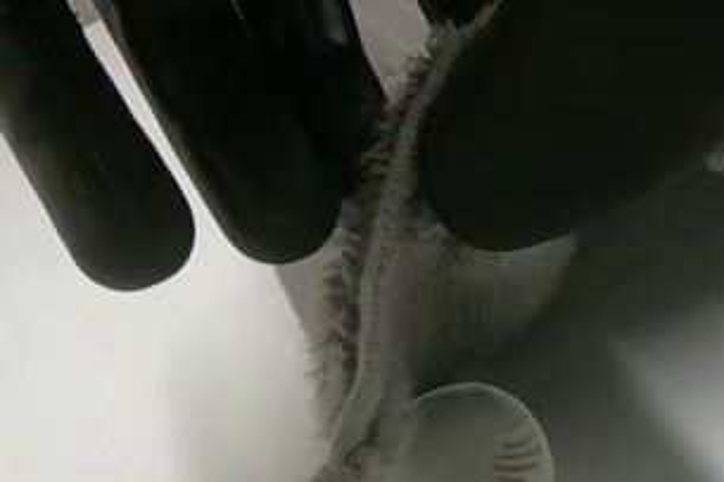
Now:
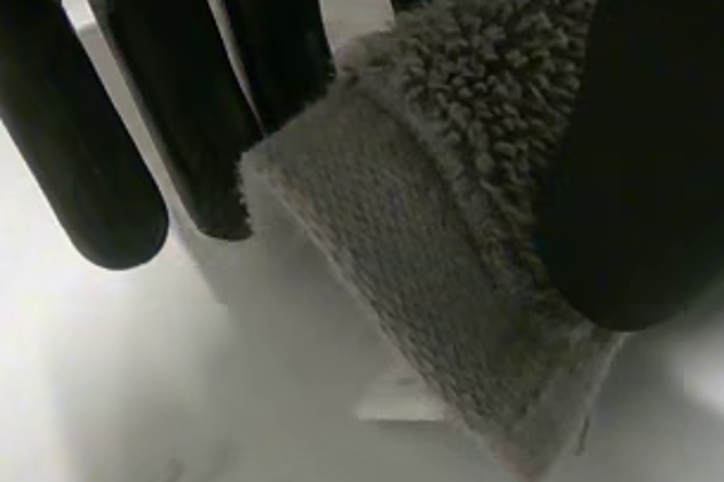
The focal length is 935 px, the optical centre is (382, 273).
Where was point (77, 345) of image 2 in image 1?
[223, 407]
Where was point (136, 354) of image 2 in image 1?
[275, 428]
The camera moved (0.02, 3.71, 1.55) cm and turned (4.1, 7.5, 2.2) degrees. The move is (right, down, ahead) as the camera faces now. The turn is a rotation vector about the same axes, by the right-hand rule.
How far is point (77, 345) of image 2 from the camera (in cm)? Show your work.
Match in image 1: (223, 407)
Lens distortion: small
With the camera's turn undone = (223, 407) rotated by (-4.1, -7.5, -2.2) degrees = (97, 490)
Disparity in y = 490 - 345 = 145 px
Pixels from centre = 490 - 273 = 217 px
Depth = (focal length * move down - pixels from centre * move ahead) / disparity = (935 * 3.71 - 217 * 1.55) / 145 = (3468.85 - 336.35) / 145 = 3132.5 / 145 = 21.6 cm
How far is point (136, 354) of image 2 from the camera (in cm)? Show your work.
Match in image 1: (275, 428)
Lens distortion: small
With the camera's turn undone = (275, 428) rotated by (-4.1, -7.5, -2.2) degrees = (153, 509)
Disparity in y = 509 - 354 = 155 px
Pixels from centre = 509 - 273 = 236 px
Depth = (focal length * move down - pixels from centre * move ahead) / disparity = (935 * 3.71 - 236 * 1.55) / 155 = (3468.85 - 365.8) / 155 = 3103.05 / 155 = 20.0 cm
